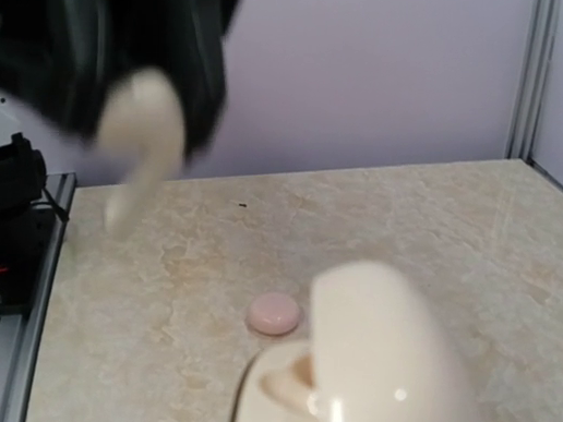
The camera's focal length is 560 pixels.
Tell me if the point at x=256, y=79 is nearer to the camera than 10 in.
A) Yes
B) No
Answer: B) No
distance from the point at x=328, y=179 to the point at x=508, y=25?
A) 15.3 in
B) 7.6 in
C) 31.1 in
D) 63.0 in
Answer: A) 15.3 in
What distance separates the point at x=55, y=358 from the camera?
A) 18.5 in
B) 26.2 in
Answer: A) 18.5 in
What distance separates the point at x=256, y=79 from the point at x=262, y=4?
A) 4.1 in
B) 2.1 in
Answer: A) 4.1 in
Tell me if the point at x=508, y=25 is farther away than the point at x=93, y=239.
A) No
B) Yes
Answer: B) Yes
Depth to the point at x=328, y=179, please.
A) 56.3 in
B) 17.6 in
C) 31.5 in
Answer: C) 31.5 in
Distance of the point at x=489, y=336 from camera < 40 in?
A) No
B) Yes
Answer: B) Yes
